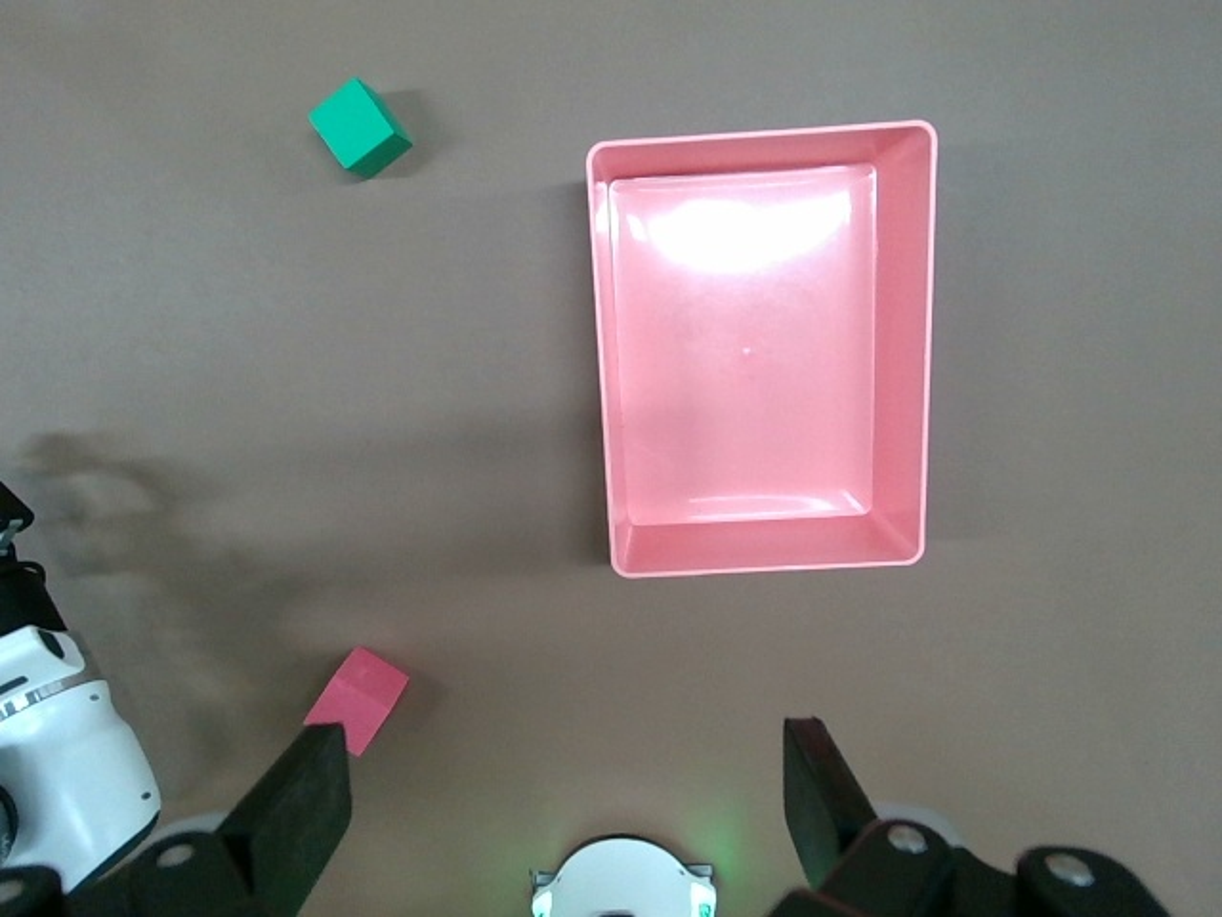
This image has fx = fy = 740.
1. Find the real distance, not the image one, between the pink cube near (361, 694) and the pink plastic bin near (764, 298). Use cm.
Best guess: 49.4 centimeters.
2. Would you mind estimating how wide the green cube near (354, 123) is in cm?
5.4 centimeters wide.
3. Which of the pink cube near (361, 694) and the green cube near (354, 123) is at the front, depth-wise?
The green cube is closer to the camera.
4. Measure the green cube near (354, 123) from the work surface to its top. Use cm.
It's 5.0 centimeters tall.
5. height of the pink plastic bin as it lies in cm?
I'd say 8.4 centimeters.
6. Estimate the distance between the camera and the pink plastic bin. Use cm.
It's about 62.3 centimeters away.
